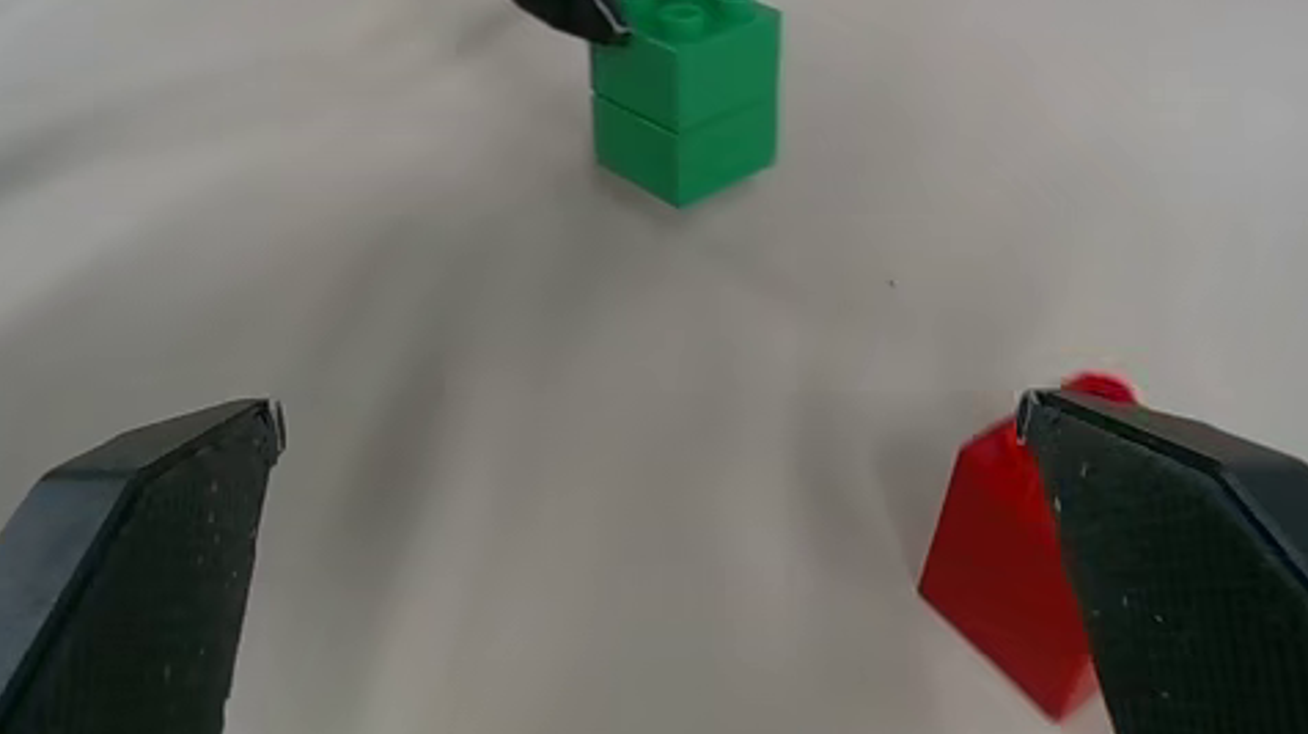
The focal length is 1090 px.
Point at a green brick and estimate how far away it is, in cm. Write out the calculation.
Position in the image: (696, 59)
Edges: (594, 50), (779, 50)
Span in pixels = 779 − 594 = 185 px
Real span ≈ 4.5 cm
Distance = focal length × real span / span in pixels = 1090 × 4.5 / 185 = 26.5 cm
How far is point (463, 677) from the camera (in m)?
0.178
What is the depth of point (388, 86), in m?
0.329
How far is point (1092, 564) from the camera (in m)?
0.091
